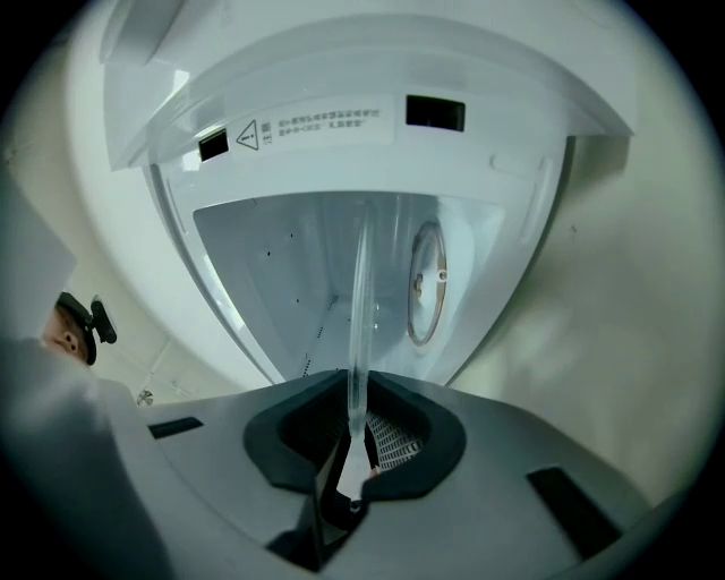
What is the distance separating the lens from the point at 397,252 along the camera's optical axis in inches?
13.17

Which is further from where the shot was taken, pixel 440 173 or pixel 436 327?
pixel 436 327

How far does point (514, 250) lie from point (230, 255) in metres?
0.197

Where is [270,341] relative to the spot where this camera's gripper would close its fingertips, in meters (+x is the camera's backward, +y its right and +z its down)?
(-0.072, -0.100, 0.007)

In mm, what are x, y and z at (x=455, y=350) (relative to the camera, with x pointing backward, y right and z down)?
(-129, 78, 51)

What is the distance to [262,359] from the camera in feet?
0.584

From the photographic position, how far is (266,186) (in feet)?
0.198

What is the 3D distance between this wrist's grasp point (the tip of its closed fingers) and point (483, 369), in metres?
0.123

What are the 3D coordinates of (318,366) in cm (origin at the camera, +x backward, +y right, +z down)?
(-28.4, -7.8, 13.6)

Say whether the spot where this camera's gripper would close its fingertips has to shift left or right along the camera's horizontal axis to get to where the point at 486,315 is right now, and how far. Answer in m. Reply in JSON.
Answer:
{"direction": "right", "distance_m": 0.090}

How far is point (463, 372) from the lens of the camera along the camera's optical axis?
0.164 m

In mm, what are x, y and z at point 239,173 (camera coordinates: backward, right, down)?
(-56, -53, -50)

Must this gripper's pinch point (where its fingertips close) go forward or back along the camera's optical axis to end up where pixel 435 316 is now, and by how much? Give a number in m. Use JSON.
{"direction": "forward", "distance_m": 0.064}

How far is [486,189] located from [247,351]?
0.243 metres

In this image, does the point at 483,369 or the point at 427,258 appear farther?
the point at 427,258

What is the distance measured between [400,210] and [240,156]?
0.269 m

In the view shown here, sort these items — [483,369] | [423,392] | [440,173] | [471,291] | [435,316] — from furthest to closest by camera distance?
[435,316] → [483,369] → [471,291] → [423,392] → [440,173]

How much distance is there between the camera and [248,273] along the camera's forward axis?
0.469ft

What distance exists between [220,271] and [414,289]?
0.820 feet

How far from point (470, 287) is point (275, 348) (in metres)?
0.210

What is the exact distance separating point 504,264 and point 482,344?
10.1 cm

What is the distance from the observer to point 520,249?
2.52 inches

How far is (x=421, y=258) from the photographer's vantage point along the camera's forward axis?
0.737 feet

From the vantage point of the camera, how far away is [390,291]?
15.61 inches

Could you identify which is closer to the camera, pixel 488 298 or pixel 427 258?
pixel 488 298

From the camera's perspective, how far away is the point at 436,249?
0.532 feet

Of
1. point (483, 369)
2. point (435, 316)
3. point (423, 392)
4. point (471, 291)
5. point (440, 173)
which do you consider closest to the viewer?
point (440, 173)
